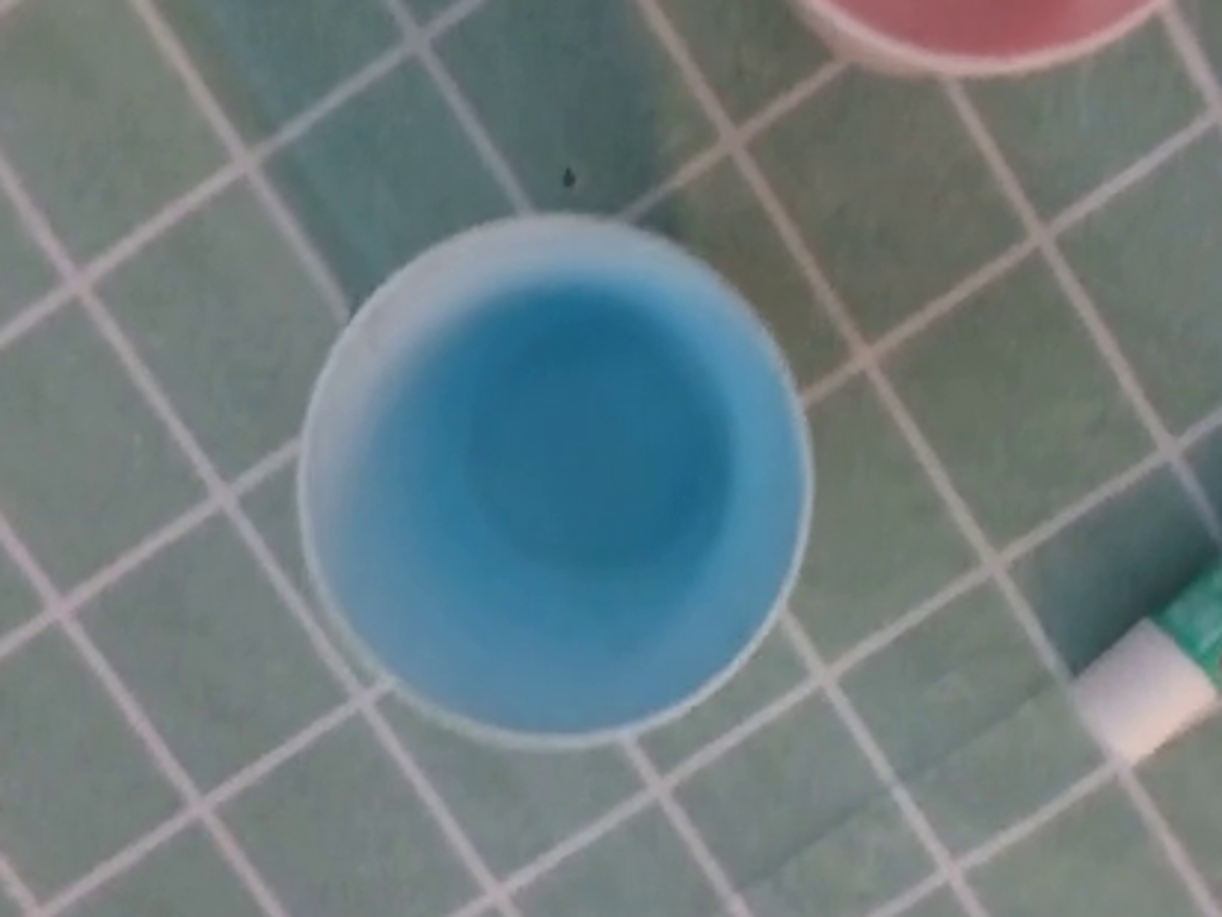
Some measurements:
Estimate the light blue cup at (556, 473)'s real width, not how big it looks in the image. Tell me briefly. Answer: 0.08m wide.
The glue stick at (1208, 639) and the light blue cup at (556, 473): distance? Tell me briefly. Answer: 0.13m or so.
